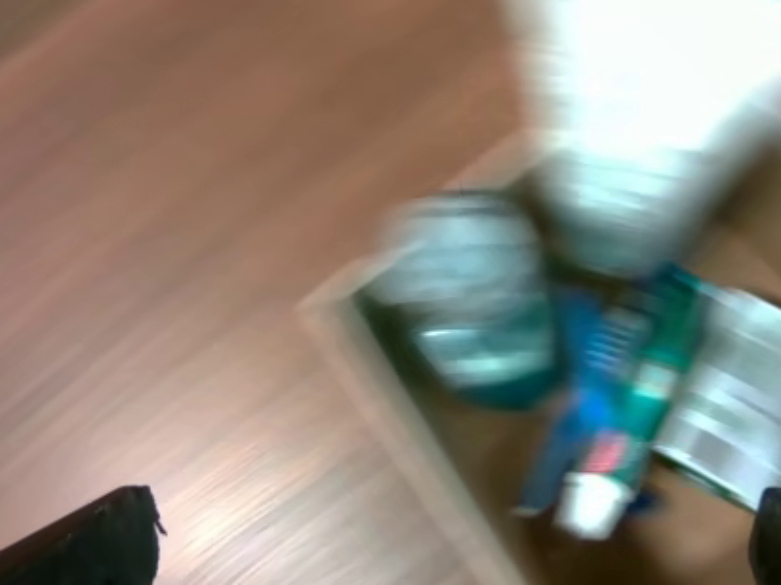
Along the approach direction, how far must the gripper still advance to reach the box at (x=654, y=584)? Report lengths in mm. 132 mm from the fingertips.
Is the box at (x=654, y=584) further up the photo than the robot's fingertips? No.
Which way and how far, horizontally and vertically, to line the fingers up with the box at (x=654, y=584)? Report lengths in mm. Approximately 93 mm right and 178 mm down.
